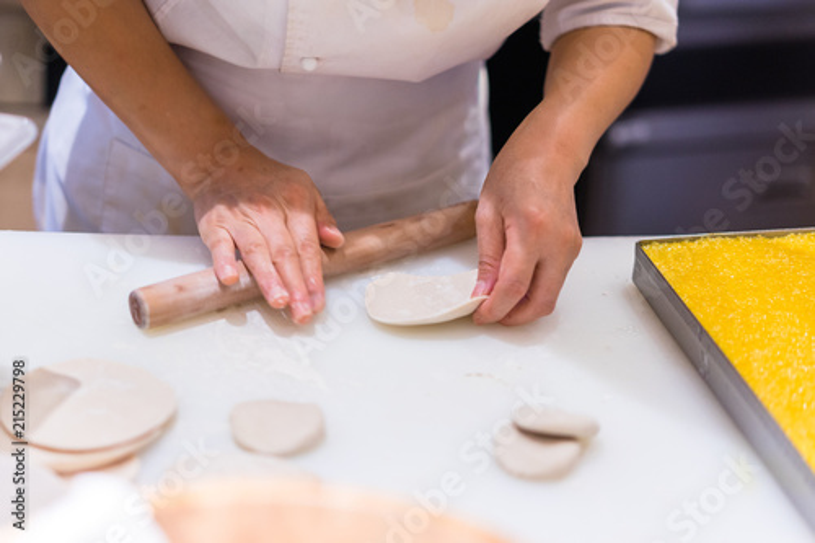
Q1. Give me the direct distance from the wooden rolling pin at (333, 263) to the round dough piece at (421, 299). Answer in a sentence.
A1. The estimated distance from the round dough piece at (421, 299) to the wooden rolling pin at (333, 263) is 8.2 cm.

Q2. Which object is bigger overall: the wooden rolling pin or the small dough ball at (277, 426)? Answer in a sentence.
A2. Going by longest dimension, the larger of the wooden rolling pin and the small dough ball at (277, 426) is the wooden rolling pin.

Q3. Please tell me the depth of the wooden rolling pin as seen from the camera. Answer in a sentence.
A3. Relative to the camera, the wooden rolling pin sits at a depth of 95.8 cm.

Q4. How far does the round dough piece at (421, 299) extend at its longest? Answer in a sentence.
A4. End to end, the round dough piece at (421, 299) spans about 9.6 cm.

Q5. Depth reading at the small dough ball at (277, 426)? Answer in a sentence.
A5. The scene depth at the small dough ball at (277, 426) is 79.6 cm.

